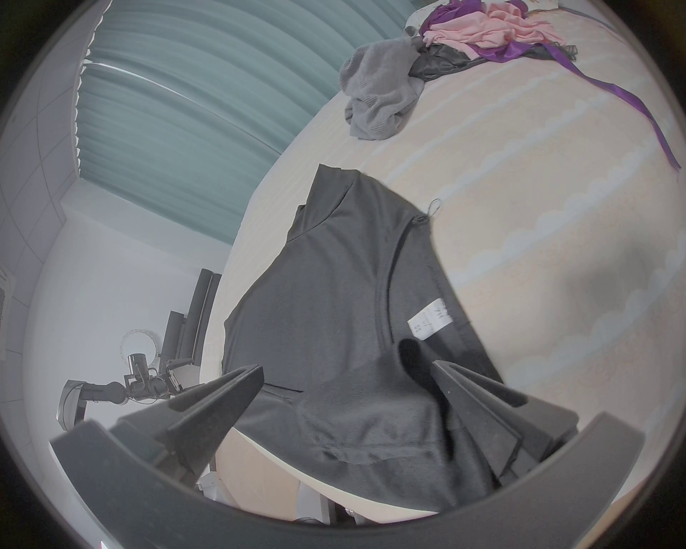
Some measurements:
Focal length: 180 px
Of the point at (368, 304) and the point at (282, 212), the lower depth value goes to the point at (368, 304).
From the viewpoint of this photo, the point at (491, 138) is 0.125 m away.
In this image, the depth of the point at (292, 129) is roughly 1.250 m.
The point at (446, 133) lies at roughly 0.168 m from the camera.
